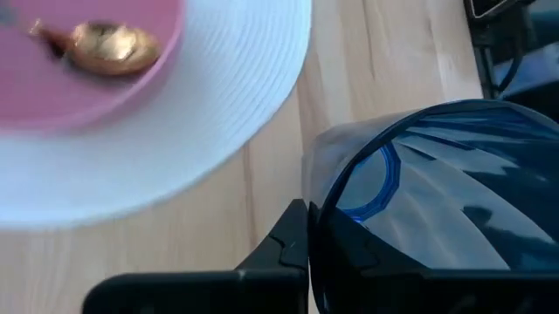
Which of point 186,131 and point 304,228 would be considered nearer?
point 304,228

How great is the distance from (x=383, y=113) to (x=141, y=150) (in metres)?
0.190

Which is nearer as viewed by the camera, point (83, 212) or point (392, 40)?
point (83, 212)

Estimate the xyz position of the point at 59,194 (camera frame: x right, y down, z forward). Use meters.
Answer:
(-0.142, 0.022, 0.180)

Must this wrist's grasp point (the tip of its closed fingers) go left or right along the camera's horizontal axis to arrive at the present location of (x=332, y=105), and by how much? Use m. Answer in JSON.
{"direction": "right", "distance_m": 0.031}

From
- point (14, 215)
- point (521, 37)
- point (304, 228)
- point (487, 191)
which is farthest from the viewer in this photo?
point (521, 37)

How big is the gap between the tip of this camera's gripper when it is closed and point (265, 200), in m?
0.100

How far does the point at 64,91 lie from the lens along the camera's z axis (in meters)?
0.183

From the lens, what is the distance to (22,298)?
0.551 ft

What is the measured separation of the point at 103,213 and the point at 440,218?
0.649 ft

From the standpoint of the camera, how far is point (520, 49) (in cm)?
25.8

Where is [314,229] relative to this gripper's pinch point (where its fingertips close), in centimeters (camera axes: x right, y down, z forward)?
(0.0, 0.3, -1.9)

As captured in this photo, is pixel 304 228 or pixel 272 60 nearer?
pixel 304 228

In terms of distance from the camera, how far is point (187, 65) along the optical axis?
21.0 centimetres

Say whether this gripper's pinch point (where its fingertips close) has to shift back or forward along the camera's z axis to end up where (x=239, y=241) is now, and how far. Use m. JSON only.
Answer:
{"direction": "forward", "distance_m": 0.089}

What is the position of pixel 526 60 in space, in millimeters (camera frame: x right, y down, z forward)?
(231, -94, 265)

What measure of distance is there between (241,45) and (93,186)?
14.6cm

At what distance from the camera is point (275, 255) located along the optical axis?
65 millimetres

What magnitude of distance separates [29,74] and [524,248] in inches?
11.13

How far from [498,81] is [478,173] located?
0.655 ft

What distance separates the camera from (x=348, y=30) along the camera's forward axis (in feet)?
0.806

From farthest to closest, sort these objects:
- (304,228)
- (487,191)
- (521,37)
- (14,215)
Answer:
(521,37) → (14,215) → (487,191) → (304,228)

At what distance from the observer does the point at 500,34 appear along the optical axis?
0.263 m

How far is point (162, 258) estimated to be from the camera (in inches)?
7.34

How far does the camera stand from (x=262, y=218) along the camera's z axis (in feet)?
0.670

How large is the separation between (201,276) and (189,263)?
0.171 metres

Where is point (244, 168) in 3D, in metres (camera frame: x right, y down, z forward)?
(-0.027, 0.006, 0.208)
